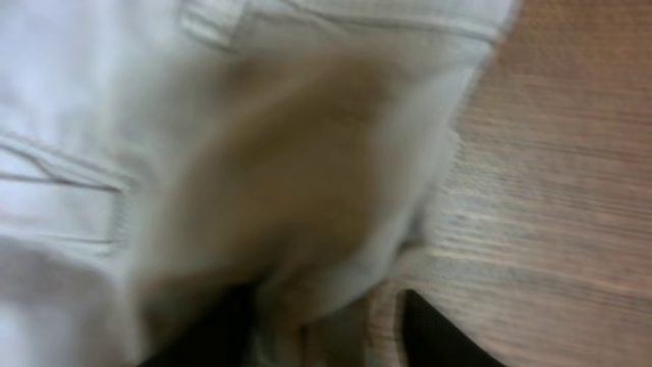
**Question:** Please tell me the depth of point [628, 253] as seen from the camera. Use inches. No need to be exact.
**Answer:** Looks like 5 inches.

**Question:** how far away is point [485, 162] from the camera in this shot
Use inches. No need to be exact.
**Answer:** Close to 6 inches.

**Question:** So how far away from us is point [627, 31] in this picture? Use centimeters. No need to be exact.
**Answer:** The camera is 14 centimeters from point [627, 31].

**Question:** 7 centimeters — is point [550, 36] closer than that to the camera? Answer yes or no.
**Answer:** no

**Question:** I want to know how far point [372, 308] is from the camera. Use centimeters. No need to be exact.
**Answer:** 15 centimeters from the camera.

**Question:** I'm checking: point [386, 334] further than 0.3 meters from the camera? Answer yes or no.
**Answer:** no

